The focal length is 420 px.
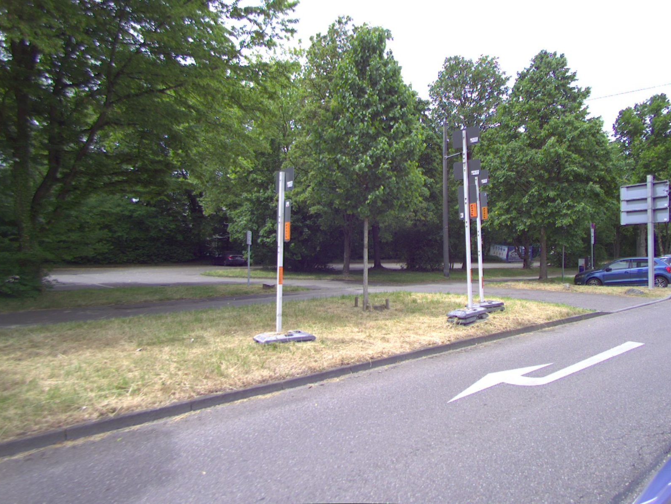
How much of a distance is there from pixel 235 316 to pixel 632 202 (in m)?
17.2

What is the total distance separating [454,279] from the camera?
21964 mm

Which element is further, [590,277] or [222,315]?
[590,277]

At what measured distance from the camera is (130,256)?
37174mm

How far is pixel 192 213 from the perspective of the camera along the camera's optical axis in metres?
40.3

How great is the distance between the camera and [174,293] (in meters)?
13.6

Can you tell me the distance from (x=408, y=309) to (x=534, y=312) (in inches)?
107

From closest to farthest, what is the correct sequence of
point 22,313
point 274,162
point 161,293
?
1. point 22,313
2. point 161,293
3. point 274,162

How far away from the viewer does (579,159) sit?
20785mm

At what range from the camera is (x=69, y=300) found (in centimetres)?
1193

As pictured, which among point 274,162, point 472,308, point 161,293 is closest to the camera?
point 472,308

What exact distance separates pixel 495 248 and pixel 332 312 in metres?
46.2

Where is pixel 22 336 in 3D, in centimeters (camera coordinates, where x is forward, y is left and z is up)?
(702, 510, -132)

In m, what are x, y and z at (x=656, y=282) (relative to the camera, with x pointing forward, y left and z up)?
(17.52, -13.92, -1.29)

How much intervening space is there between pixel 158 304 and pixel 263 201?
12.9 meters

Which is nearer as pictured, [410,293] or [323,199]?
[323,199]

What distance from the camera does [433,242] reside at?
93.4 ft

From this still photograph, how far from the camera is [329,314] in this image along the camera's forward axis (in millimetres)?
8718

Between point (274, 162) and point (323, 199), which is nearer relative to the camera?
point (323, 199)

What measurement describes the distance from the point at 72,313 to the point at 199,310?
293 centimetres

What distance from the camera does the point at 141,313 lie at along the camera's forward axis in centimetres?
916

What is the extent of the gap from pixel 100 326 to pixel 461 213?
23.2 feet

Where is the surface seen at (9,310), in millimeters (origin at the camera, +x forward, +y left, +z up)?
(10535, 7982, -1368)
